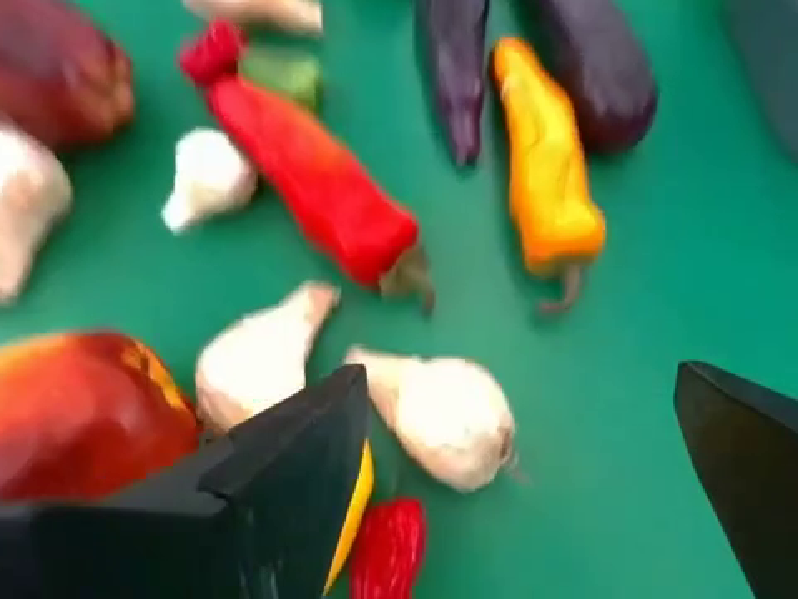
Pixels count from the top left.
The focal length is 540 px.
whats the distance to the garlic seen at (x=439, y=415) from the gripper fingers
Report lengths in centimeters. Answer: 7.6 centimeters
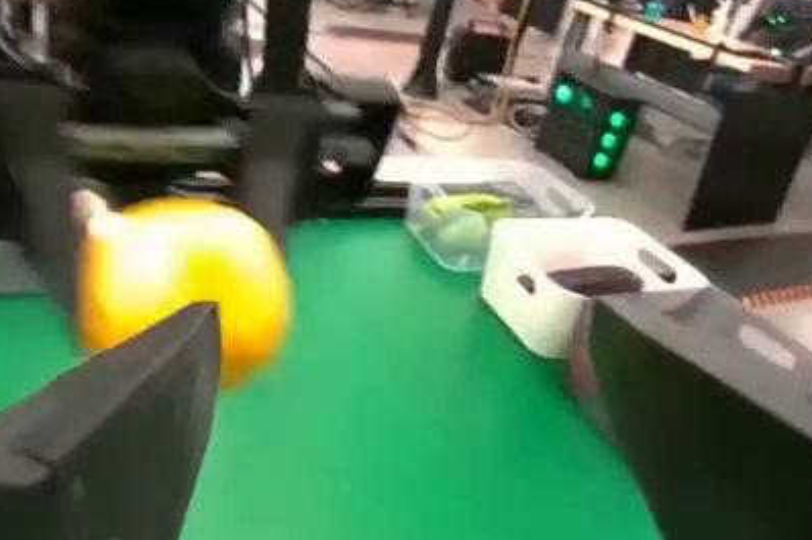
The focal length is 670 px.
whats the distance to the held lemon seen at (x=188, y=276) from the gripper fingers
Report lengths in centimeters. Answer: 6.1 centimeters
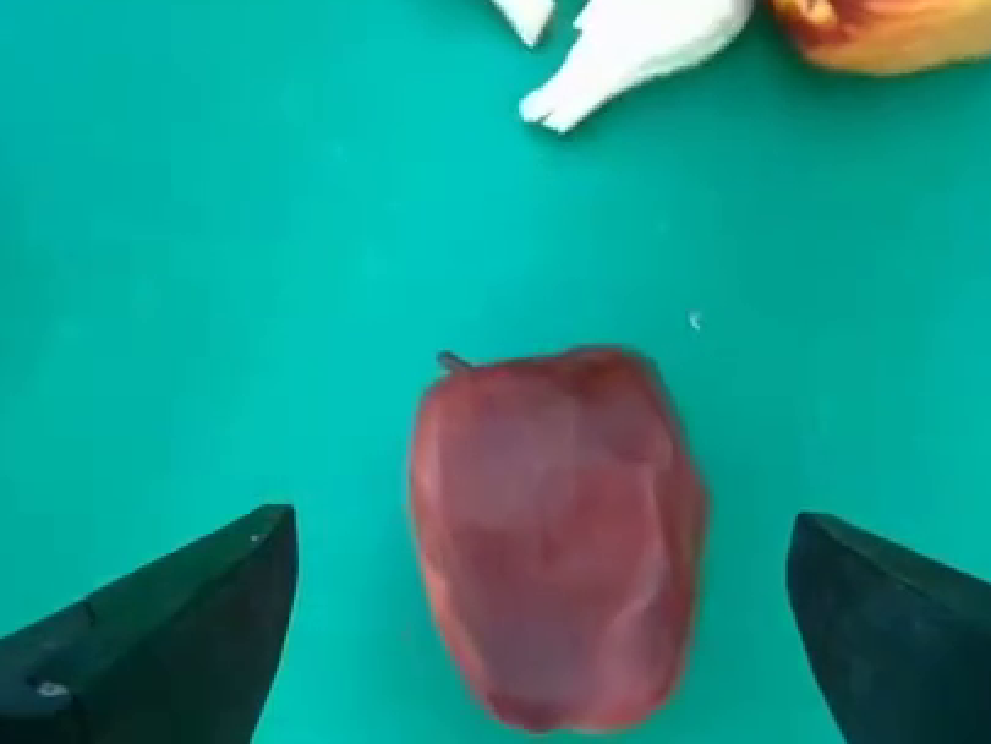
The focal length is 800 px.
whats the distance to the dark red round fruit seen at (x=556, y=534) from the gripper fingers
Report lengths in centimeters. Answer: 4.3 centimeters
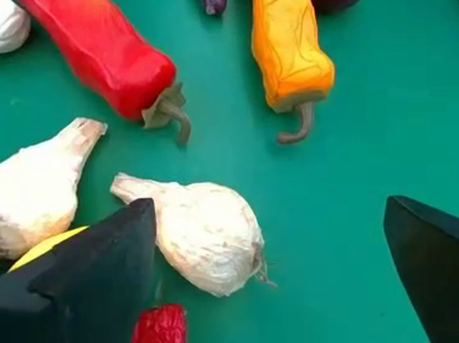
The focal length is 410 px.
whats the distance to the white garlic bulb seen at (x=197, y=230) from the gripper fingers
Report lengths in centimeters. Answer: 5.0 centimeters
